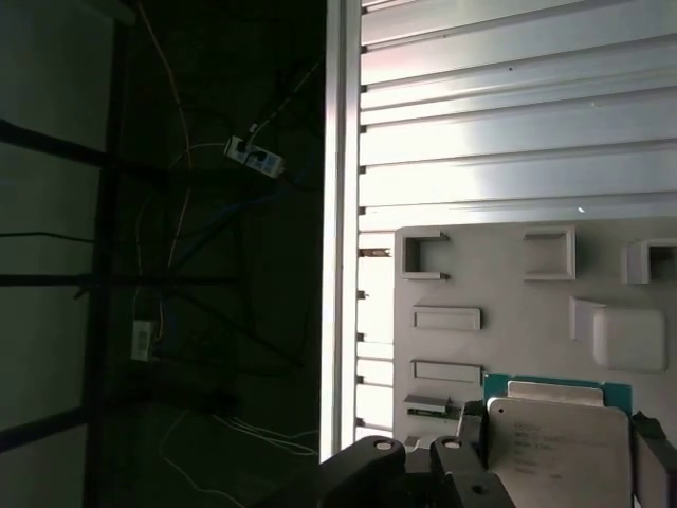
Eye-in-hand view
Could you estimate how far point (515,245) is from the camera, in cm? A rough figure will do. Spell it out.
Thirty-two centimetres

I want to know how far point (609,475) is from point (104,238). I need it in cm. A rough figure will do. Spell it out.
One hundred sixty-four centimetres

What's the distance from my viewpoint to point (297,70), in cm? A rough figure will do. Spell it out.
One hundred twenty-seven centimetres

